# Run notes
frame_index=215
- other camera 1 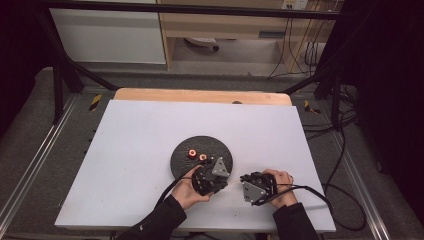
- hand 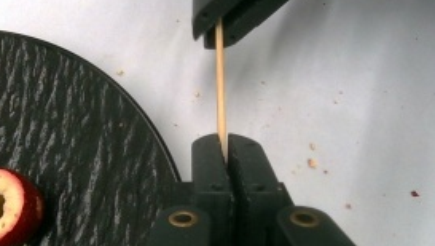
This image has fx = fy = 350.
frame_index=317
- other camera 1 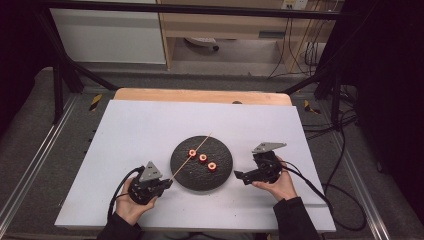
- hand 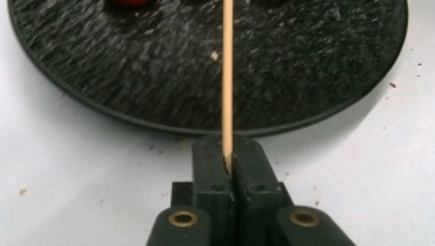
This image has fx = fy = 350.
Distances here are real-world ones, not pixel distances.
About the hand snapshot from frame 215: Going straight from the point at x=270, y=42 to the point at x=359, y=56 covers 4.4 centimetres.
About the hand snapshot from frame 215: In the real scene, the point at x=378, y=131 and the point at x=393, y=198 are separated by 3.1 centimetres, point to point.
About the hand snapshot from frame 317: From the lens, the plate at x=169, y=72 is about 16.4 centimetres away.
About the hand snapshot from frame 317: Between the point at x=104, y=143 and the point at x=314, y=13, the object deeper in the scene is the point at x=314, y=13.
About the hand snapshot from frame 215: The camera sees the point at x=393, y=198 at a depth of 15.0 centimetres.
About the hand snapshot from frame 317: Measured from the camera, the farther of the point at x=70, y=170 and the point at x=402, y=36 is the point at x=402, y=36.
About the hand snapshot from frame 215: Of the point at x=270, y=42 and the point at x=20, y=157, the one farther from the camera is the point at x=270, y=42.
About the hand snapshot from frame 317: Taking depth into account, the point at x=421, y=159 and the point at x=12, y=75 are 20.3 centimetres apart.
